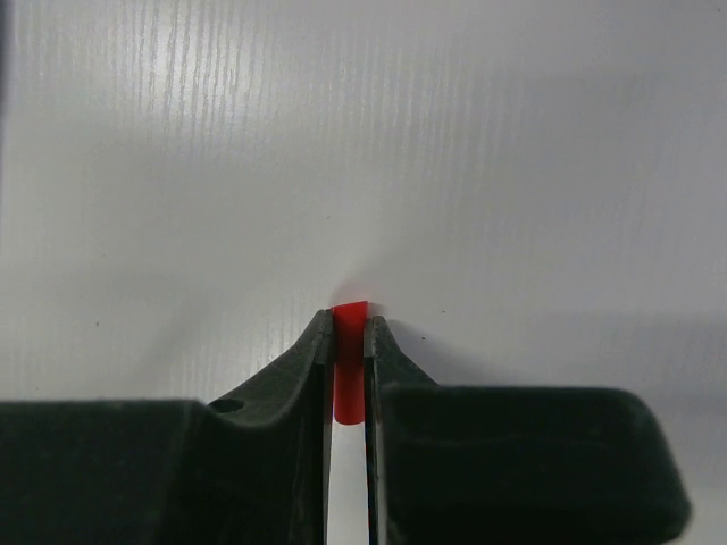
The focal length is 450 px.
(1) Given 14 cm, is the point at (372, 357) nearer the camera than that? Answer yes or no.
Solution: Yes
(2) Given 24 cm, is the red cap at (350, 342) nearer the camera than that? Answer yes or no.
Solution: Yes
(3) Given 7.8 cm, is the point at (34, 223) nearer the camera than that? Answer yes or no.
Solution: No
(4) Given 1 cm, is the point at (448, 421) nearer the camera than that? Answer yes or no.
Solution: No
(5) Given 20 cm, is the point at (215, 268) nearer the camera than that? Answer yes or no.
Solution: Yes
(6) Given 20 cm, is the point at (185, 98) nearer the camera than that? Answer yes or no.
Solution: Yes
